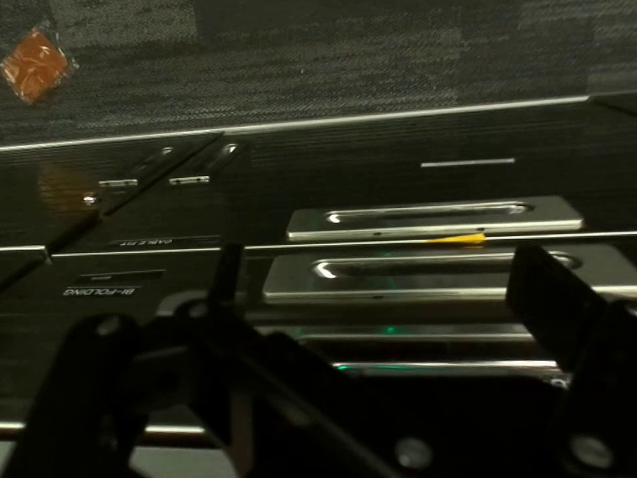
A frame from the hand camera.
Prompt: Pixel (383, 309) or pixel (235, 454), which one's closer?
Response: pixel (235, 454)

Prompt: Say which is nearer to the lens: pixel (506, 32) or pixel (162, 147).
Response: pixel (162, 147)

Prompt: Does the gap between the lens and pixel (358, 123) exceed 170 centimeters?
Response: no

Prompt: distance from camera to pixel (249, 99)?
Response: approx. 109.7 centimeters

Prompt: Depth estimate for pixel (440, 28), please.
Response: approx. 100.5 centimeters

Prompt: Pixel (249, 99) to pixel (235, 454), how far?
Response: approx. 106.8 centimeters

